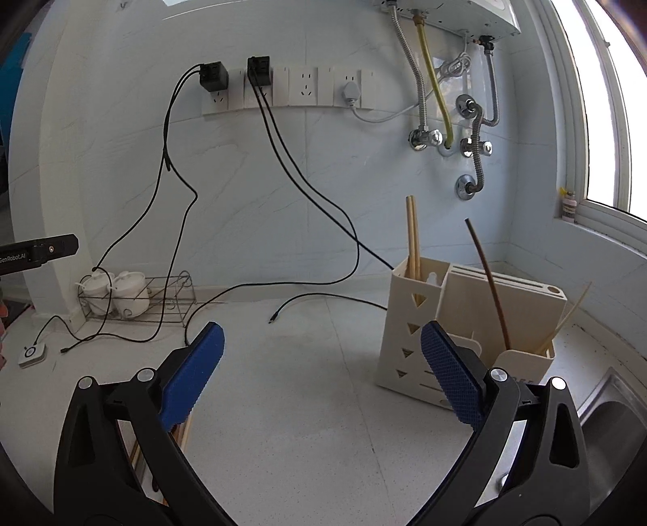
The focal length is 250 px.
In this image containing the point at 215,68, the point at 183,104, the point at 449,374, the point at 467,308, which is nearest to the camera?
the point at 449,374

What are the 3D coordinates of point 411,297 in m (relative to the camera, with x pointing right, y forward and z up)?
(0.092, 0.241, -0.042)

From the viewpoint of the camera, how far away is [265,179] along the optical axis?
461 millimetres

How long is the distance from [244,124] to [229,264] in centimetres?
29.3

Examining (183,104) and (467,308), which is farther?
(183,104)

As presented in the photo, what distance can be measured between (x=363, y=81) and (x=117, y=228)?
63.1cm

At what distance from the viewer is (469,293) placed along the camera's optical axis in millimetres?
240

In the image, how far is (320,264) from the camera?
0.538m

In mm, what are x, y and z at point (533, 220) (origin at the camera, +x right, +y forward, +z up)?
(582, 491, 96)

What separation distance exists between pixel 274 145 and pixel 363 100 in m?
0.198

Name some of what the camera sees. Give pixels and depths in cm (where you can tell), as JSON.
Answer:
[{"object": "cream utensil holder", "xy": [464, 323], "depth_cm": 24.9}, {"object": "steel sink", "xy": [607, 421]}]

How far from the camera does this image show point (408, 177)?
49.5 centimetres

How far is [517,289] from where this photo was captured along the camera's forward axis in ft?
0.669

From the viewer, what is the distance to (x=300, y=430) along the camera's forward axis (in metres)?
0.239

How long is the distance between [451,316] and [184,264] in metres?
0.518

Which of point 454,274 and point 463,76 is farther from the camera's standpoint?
point 463,76

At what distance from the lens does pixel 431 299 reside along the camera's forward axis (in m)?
0.227

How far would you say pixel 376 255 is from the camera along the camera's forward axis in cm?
54.9
